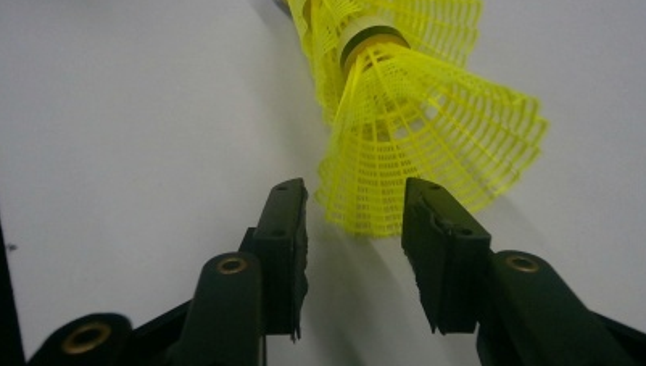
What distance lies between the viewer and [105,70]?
15.3 cm

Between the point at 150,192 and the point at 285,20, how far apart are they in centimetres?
10.9

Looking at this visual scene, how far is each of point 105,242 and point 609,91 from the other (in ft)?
0.75

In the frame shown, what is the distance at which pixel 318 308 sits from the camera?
4.36 inches

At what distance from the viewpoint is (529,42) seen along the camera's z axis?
0.18m

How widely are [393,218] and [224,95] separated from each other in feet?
0.29

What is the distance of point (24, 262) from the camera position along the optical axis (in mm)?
111

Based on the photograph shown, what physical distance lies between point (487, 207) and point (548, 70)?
0.10 m

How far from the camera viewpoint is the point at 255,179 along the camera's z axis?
0.13m

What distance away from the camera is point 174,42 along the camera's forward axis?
0.539 ft

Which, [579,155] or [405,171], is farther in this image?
[579,155]

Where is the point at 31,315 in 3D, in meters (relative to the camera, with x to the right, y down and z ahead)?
(-0.087, 0.039, 0.104)

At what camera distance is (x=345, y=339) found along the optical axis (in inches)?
4.21

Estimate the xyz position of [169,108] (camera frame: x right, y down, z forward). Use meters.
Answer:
(-0.063, -0.031, 0.145)

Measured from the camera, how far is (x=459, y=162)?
0.401 ft

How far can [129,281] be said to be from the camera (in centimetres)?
11.1

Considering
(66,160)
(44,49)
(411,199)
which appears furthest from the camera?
(44,49)

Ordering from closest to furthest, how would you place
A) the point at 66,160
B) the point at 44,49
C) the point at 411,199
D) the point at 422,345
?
the point at 411,199 → the point at 422,345 → the point at 66,160 → the point at 44,49

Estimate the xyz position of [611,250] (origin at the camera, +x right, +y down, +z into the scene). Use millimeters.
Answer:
(106, 25, 127)

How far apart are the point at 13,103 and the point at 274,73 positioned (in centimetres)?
10.6

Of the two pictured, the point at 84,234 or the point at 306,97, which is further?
the point at 306,97

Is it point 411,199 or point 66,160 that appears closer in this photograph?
point 411,199

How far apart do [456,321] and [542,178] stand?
0.10 m
